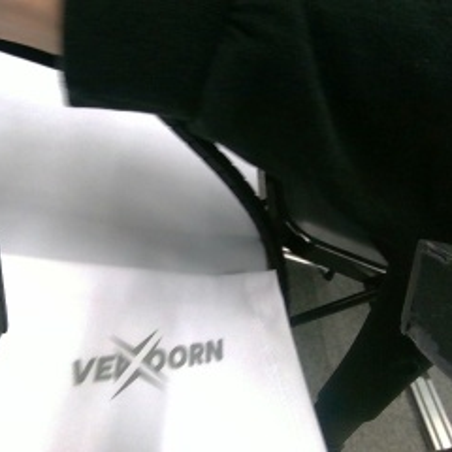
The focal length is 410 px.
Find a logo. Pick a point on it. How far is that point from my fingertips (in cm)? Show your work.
Where the fingertips would meet: pixel (202, 253), depth ≈ 11.4 cm
Logo: pixel (138, 362), depth ≈ 16.9 cm
Ahead = object depth - fingertip depth = 16.9 - 11.4 = 5.5 cm
Right of the fingertips ≈ -2.2 cm
Down from the fingertips ≈ 4.9 cm
Distance = sqrt(ahead^2 + right^2 + down^2) = sqrt(5.5^2 + (-2.2)^2 + 4.9^2) = 7.7 cm
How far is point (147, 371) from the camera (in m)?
0.168
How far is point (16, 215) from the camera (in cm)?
20.2
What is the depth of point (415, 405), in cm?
109.7
